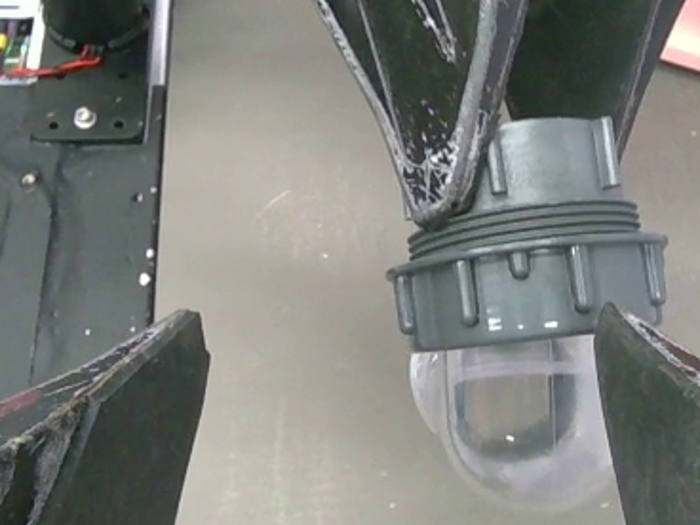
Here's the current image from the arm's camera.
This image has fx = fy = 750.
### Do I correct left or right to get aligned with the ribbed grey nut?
right

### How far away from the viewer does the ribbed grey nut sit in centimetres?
15.5 centimeters

